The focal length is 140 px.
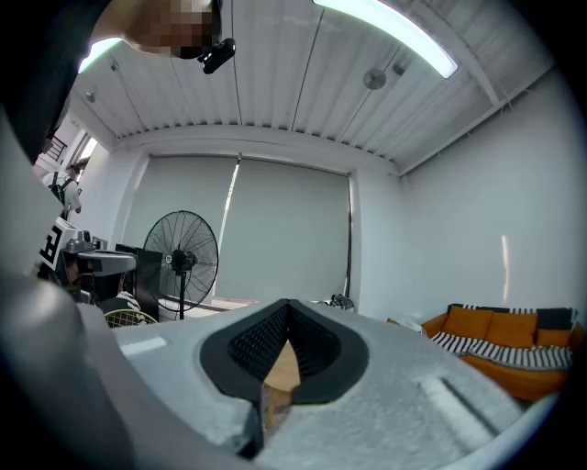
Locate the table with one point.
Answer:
[282,372]

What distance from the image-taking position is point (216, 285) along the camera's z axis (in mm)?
1454

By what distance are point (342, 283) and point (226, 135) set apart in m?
2.546

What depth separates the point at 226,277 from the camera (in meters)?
1.493

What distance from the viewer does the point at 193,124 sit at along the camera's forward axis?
1.444 metres

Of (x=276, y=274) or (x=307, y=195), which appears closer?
(x=276, y=274)

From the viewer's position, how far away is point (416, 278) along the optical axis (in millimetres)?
1558

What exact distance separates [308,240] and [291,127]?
1.542m

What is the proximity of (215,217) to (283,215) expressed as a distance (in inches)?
33.72

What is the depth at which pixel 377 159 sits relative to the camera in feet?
6.118

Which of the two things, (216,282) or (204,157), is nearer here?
(216,282)

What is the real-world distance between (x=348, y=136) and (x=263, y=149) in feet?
3.938

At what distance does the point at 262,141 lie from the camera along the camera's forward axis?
1.632 metres

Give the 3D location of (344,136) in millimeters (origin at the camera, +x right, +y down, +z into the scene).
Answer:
(735, -1341, 1640)

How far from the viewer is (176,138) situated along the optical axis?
56.13 inches

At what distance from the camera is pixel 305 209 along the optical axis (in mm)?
1824

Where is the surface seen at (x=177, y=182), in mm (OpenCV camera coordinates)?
(-1617, -709, 1569)
